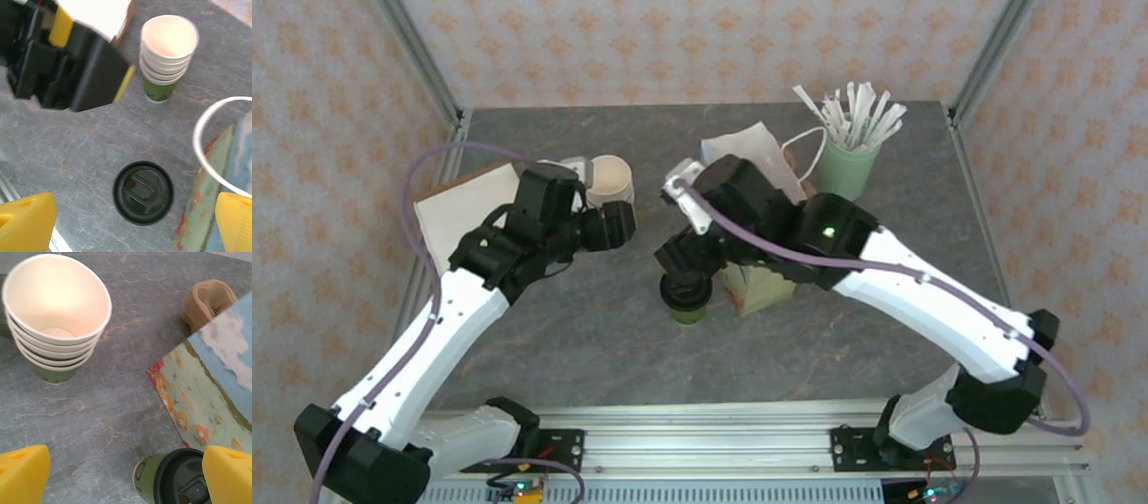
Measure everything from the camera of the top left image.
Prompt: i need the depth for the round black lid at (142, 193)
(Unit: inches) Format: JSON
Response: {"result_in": 11.2}

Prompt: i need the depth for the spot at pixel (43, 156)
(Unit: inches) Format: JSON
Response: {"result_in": 16.9}

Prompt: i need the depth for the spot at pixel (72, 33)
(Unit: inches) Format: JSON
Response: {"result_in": 5.4}

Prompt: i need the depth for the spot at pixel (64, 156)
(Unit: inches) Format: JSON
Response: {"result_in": 16.9}

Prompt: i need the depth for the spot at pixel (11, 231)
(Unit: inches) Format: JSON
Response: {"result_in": 2.5}

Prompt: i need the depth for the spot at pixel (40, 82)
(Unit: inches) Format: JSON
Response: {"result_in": 5.8}

